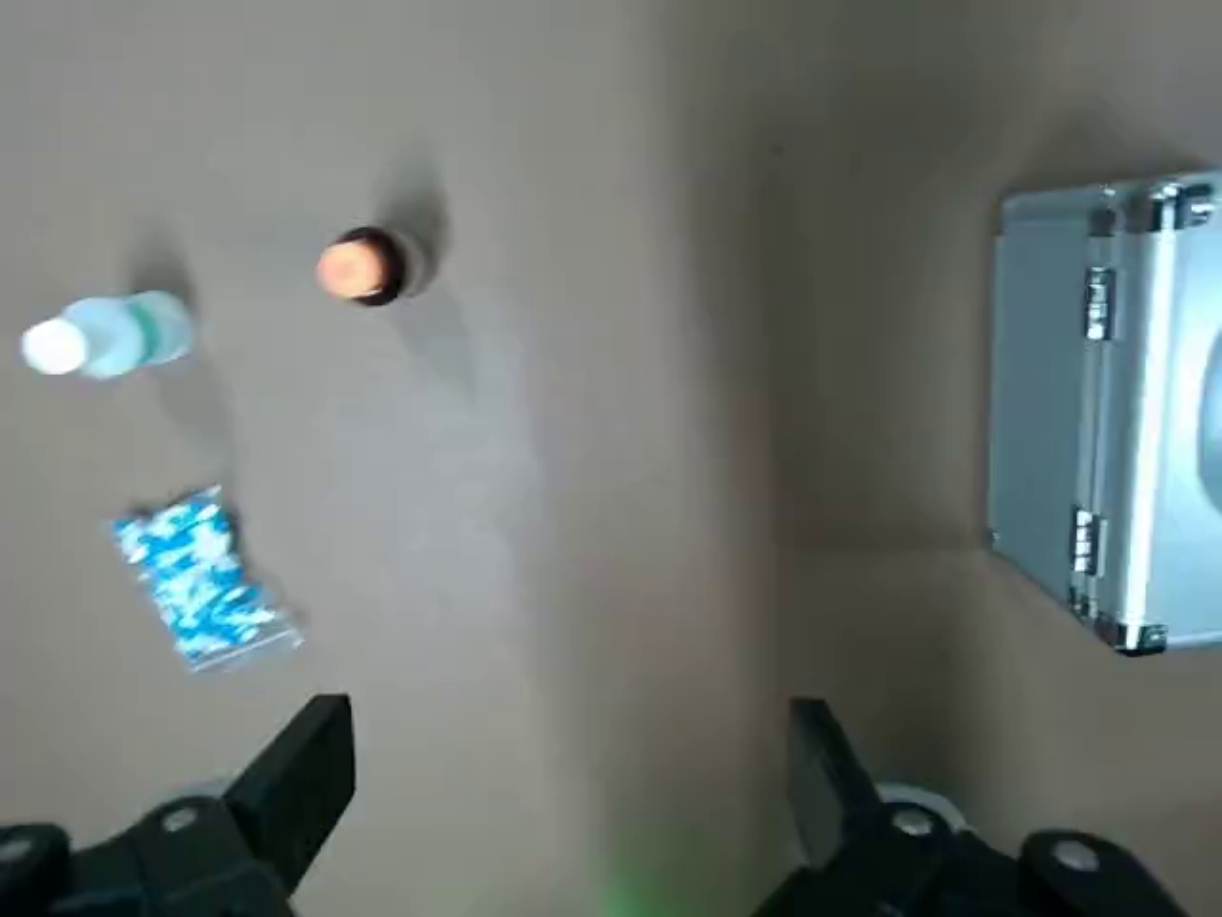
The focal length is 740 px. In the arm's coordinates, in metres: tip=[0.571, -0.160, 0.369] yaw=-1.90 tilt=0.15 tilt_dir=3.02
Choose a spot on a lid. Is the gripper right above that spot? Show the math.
Lid: at (52, 344)
Where the gripper would land: (594, 398)
Error right in the image ≈ -0.293 m
Error up in the image ≈ 0.051 m
Image right, in the arm's axes = (cos(yaw), sin(yaw)) = (cos(-1.90), sin(-1.90)) = (-0.323, -0.946)
Image up, in the arm's axes = (-sin(yaw), cos(yaw)) = (0.946, -0.323)
Move = error right * image right + error up * image up = -0.293 * (-0.323, -0.946) + 0.051 * (0.946, -0.323) = (0.143, 0.261) m
Goal = tip + move = (0.571, -0.160) + (0.143, 0.261) = (0.714, 0.101) m
Distance to move = sqrt(0.143^2 + 0.261^2) = 0.298 m
Lined up (within 0.02 m)? 0.298 >= 0.02, so no
